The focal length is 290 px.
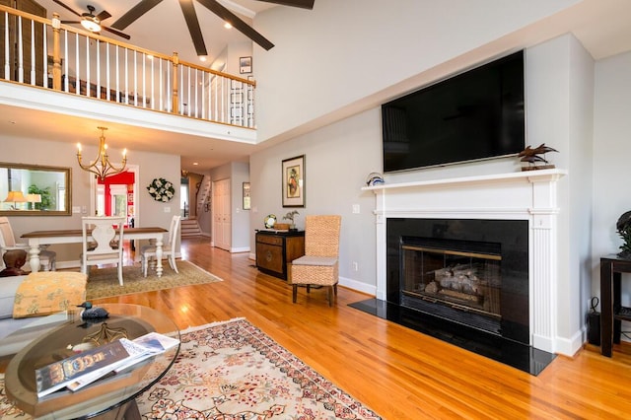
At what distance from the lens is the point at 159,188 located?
6.55 meters

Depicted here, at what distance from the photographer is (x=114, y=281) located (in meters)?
4.48

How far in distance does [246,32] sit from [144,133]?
2.75 m

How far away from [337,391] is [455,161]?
2.25 metres

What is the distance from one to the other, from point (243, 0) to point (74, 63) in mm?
5193

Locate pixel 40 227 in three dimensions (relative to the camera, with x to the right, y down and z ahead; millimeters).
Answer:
(-5150, 324, 5391)

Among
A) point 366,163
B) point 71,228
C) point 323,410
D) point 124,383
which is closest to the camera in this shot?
point 124,383

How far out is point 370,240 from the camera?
377 cm

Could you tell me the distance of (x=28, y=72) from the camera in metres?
4.26

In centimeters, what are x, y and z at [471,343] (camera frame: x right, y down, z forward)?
(130, 111, 240)

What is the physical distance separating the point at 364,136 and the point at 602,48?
2.29m

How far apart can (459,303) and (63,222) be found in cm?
694

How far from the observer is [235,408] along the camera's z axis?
1608 millimetres

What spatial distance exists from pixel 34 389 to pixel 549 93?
3.59 meters

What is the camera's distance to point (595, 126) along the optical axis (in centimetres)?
257

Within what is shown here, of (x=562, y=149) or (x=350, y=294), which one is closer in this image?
(x=562, y=149)

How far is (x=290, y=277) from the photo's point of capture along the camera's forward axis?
14.2ft

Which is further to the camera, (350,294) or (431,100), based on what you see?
(350,294)

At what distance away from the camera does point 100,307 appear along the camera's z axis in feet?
6.53

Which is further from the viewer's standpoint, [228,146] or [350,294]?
[228,146]

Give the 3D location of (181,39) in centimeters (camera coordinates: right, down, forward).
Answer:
(-300, -382, 645)

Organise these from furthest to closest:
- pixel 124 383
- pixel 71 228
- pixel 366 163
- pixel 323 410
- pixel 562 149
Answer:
pixel 71 228
pixel 366 163
pixel 562 149
pixel 323 410
pixel 124 383

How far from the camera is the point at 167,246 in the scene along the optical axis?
504 centimetres
